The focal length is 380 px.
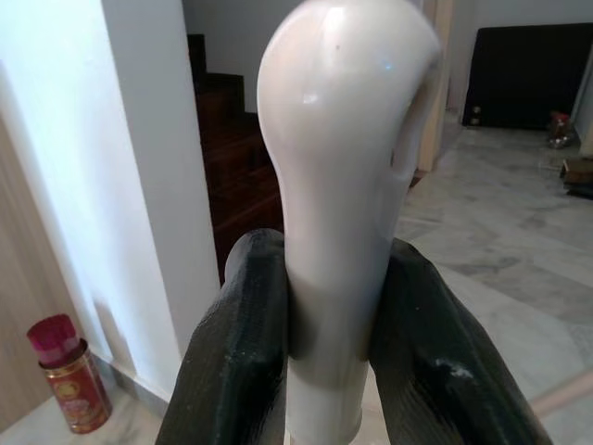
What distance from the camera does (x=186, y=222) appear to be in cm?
75.7

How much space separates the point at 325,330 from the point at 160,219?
679mm

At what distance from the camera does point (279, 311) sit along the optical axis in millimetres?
64

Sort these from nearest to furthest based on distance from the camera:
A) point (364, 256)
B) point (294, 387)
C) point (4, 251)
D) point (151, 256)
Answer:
1. point (364, 256)
2. point (294, 387)
3. point (151, 256)
4. point (4, 251)

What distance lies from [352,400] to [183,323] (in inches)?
31.24

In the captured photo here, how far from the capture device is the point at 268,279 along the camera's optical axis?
0.069m

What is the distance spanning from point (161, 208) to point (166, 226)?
40 mm

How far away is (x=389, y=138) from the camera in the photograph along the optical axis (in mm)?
59

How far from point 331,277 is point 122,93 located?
61.6 centimetres

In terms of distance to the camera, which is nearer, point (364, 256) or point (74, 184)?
point (364, 256)

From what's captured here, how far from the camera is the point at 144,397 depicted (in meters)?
1.022

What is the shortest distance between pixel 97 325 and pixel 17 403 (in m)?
0.280

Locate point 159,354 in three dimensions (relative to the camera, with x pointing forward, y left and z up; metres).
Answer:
(0.881, 0.333, -0.314)

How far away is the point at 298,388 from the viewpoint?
0.300ft

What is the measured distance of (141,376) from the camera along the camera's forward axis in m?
1.002

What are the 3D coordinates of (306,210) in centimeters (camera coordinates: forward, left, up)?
(6.4, -0.1, 0.2)

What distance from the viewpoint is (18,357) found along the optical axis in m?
0.975

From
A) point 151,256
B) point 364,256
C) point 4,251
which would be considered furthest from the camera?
point 4,251

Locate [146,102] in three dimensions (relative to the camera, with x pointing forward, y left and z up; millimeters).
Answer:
(612, 253, 194)

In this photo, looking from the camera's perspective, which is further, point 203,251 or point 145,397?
point 145,397

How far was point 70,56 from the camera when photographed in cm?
60.6

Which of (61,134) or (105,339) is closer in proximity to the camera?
(61,134)
